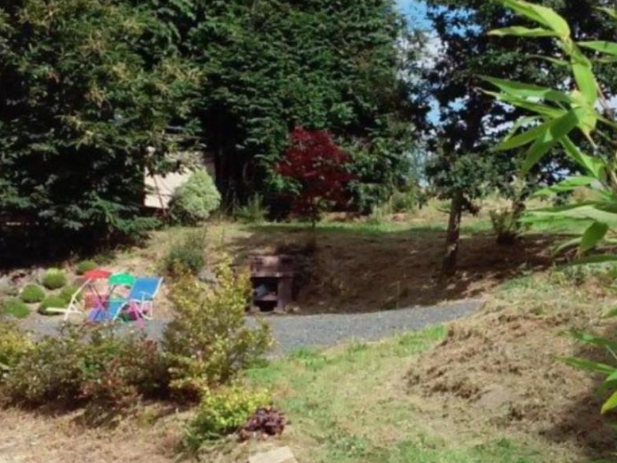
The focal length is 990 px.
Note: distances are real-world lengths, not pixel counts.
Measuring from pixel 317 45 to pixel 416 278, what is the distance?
785cm

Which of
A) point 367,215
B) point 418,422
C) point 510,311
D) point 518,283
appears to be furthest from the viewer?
point 367,215

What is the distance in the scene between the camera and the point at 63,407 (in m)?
10.2

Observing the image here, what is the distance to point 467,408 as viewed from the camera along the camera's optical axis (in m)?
7.38

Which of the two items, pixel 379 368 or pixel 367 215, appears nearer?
pixel 379 368

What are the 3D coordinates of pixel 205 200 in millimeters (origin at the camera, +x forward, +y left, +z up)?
(20092, 2107, 632)

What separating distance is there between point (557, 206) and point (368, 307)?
1425 centimetres

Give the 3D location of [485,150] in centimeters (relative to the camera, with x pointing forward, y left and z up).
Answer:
(1549, -277, 127)

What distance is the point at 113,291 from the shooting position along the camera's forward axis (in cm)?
1600

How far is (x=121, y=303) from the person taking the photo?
48.9 feet

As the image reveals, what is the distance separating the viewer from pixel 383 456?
6.70 metres

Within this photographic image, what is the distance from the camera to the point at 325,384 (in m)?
8.98

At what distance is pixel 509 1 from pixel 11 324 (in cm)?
1194

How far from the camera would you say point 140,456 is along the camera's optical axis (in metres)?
8.42

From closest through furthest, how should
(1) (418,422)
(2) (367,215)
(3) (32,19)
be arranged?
(1) (418,422)
(3) (32,19)
(2) (367,215)

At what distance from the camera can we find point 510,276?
15.3m

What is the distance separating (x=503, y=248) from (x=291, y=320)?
4.61 m

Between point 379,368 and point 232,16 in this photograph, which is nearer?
point 379,368

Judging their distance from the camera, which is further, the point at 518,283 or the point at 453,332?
the point at 518,283

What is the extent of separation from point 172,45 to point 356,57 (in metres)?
4.22

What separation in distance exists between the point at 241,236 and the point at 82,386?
9.33 m

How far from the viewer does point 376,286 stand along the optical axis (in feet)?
54.3

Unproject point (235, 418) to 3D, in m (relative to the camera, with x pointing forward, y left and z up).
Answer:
(7.96, 0.59, -1.51)
